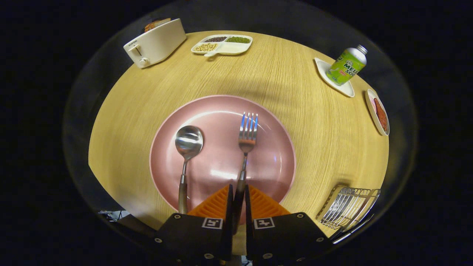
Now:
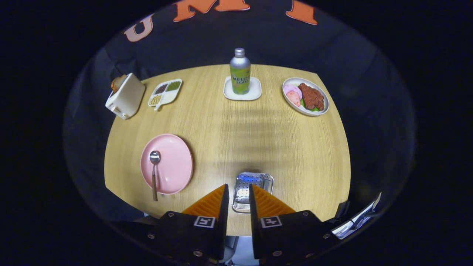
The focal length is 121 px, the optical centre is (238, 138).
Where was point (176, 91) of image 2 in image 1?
[244, 44]
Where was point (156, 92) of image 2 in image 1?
[206, 41]
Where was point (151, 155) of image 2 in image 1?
[181, 134]
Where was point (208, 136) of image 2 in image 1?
[308, 125]
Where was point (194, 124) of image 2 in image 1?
[285, 97]
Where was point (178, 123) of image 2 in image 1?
[252, 86]
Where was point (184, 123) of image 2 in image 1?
[266, 90]
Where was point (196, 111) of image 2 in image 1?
[284, 79]
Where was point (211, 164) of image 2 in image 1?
[307, 173]
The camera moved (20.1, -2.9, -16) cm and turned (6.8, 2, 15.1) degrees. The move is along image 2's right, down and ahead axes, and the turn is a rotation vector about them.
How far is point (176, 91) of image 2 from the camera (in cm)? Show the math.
Match in image 1: (244, 44)
Lens distortion: too large to triangulate
Estimated depth ≈ 42.3 cm
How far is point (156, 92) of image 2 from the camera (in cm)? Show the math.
Match in image 1: (206, 41)
Lens distortion: too large to triangulate
Estimated depth ≈ 43.1 cm
